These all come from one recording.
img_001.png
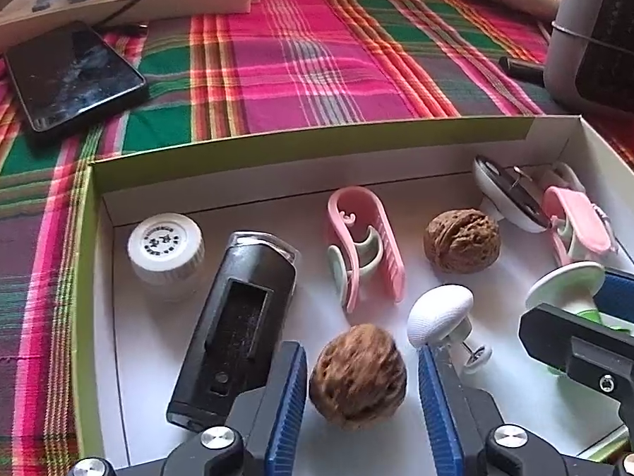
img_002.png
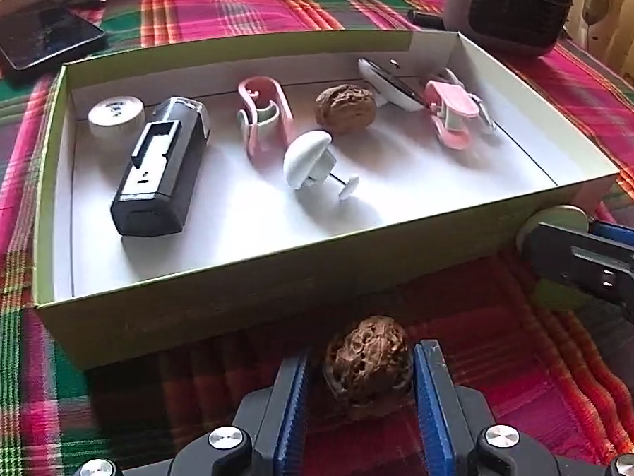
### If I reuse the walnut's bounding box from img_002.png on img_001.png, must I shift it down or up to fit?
Down

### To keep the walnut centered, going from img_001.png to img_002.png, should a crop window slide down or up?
Up

